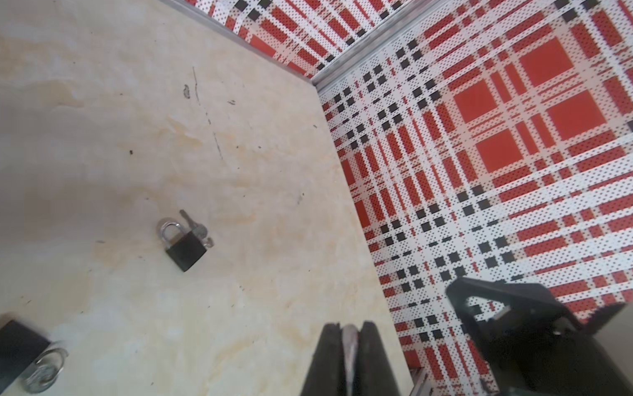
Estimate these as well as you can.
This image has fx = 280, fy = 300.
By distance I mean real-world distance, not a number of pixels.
dist point column 435, row 47 to point column 362, row 365 ... 28 inches
depth at point column 435, row 47 ... 24 inches
foreground pick, point column 120, row 133 vs point column 423, row 217 ... point column 120, row 133
point column 362, row 365/point column 306, row 15 farther from lens ... point column 306, row 15
